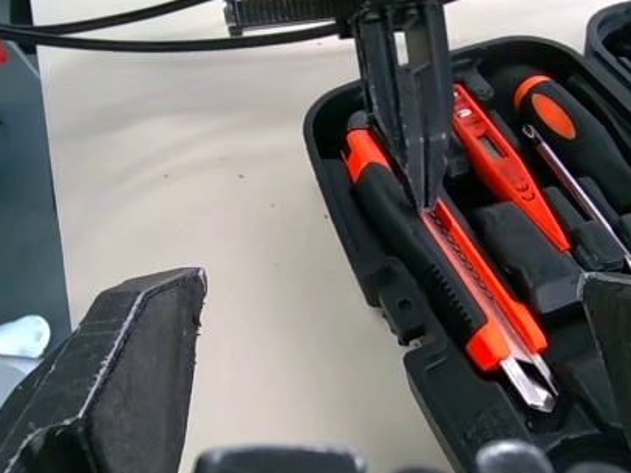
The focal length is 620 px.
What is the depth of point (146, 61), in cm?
35.4
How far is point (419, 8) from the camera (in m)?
0.219
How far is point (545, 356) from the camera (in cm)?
21.6
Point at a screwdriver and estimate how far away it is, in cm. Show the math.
Position in the image: (430, 243)
Opposite edges: (422, 290), (476, 250)
Size in pixels = sqrt((476 - 422)^2 + (290 - 250)^2) = 67 px
Physical size: about 2.6 cm
Distance = focal length * physical size / size in pixels = 620 * 2.6 / 67 = 24.1 cm
